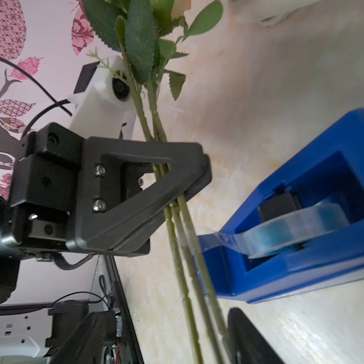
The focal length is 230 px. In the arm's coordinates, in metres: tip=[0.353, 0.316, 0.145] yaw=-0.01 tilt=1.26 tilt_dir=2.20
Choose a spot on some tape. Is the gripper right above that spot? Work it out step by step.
Tape: at (300, 224)
Where the gripper would land: (338, 315)
Error right in the image ≈ 0.032 m, after correcting for the viewing angle (in raw pixels, the point is left of the landing spot)
Error up in the image ≈ 0.040 m
Image right, in the arm's axes = (cos(yaw), sin(yaw)) = (cos(-0.01), sin(-0.01)) = (1.000, -0.010)
Image up, in the arm's axes = (-sin(yaw), cos(yaw)) = (0.010, 1.000)
Move = error right · image right + error up · image up = 0.032 · (1.000, -0.010) + 0.040 · (0.010, 1.000) = (0.032, 0.040) m
New position = tip + move = (0.353, 0.316) + (0.032, 0.040) = (0.385, 0.356) m
Distance to move = √(0.032² + 0.040²) = 0.051 m
Lined up (within 0.02 m)? 0.051 ≥ 0.02, so no
